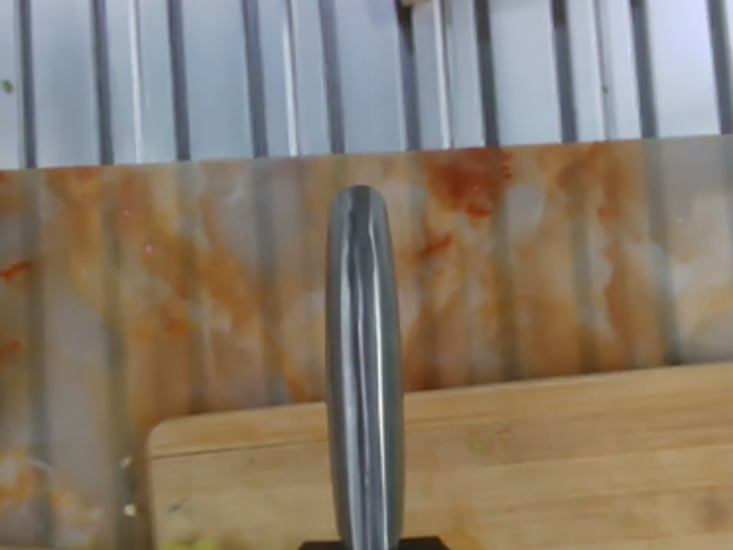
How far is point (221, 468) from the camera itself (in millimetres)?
434

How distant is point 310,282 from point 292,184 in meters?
0.053

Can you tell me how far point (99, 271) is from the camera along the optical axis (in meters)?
0.467

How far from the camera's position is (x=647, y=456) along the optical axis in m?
0.426

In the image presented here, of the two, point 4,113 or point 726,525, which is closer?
point 726,525

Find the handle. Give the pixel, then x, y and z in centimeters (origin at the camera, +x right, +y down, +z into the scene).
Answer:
(367, 363), at (0.0, 1.6, 15.9)

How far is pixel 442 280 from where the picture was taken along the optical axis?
458 millimetres

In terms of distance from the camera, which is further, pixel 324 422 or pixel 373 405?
pixel 324 422

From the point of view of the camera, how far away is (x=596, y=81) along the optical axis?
46.9cm

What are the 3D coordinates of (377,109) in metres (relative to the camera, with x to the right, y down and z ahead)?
(0.006, -0.087, 0.472)

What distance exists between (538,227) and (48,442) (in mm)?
275

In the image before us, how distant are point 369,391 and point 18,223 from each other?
366 mm

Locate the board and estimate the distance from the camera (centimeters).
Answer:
(631, 483), 42.5 centimeters

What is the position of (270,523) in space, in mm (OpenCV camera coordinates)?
(-47, 121, 430)

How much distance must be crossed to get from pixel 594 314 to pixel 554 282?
26mm

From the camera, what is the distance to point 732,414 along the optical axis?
42.6cm

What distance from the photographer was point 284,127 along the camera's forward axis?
47.3 cm

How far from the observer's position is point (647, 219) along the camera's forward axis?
1.500 ft
